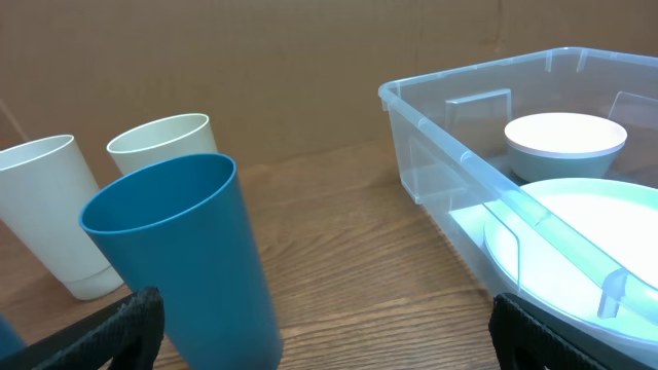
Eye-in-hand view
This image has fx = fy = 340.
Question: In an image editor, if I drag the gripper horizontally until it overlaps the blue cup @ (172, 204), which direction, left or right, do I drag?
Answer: left

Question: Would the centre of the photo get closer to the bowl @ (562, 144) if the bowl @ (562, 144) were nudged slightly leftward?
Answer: yes

